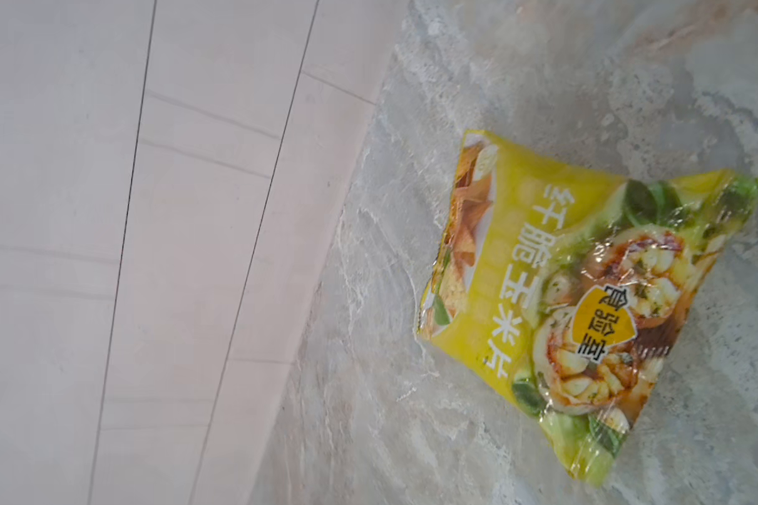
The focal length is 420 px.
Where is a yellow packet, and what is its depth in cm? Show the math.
Position in the image: (576, 256)
Edge pixels: (449, 207), (677, 334)
Span in pixels = √((677 − 449)² + (334 − 207)²) = 261 px
Physical span ≈ 12.5 cm
Distance from the camera = focal length × physical span ÷ span in pixels = 420 × 12.5 ÷ 261 = 20.1 cm
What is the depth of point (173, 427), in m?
0.52
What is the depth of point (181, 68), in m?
0.35
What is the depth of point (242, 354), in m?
0.51
